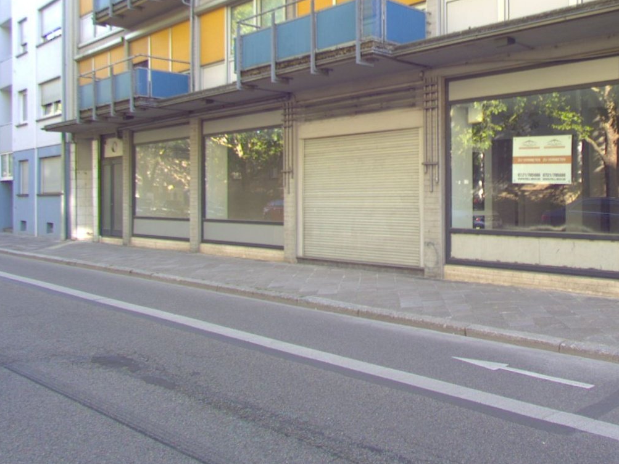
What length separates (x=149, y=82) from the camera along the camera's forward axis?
1574cm

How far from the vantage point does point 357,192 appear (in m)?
11.9

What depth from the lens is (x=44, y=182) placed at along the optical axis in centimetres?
2550

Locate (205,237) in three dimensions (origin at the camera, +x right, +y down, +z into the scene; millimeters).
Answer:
(-2560, 119, 16360)

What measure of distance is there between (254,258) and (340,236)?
9.69 ft

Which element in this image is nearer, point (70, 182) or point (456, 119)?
point (456, 119)

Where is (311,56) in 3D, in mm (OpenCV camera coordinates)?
(57, -2907, 10467)

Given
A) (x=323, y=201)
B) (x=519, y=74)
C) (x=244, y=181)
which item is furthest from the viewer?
(x=244, y=181)

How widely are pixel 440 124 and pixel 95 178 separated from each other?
14.3 m

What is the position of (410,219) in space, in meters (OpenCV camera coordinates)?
(1.81, -0.20, 10.89)

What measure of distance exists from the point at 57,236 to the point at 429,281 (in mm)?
17510

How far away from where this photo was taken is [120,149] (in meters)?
20.2

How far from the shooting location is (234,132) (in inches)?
592

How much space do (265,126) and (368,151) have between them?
3399 millimetres

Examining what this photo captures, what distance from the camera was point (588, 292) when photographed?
8.26 meters

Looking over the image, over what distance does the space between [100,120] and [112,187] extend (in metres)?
3.33

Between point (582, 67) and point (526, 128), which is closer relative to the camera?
point (582, 67)

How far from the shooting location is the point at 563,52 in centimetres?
823

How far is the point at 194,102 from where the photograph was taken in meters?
14.6

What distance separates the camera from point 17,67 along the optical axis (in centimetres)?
2725

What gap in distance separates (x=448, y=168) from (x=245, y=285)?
4.00m

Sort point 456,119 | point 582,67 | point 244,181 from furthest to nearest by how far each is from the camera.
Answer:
point 244,181, point 456,119, point 582,67

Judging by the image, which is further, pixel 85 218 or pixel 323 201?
pixel 85 218
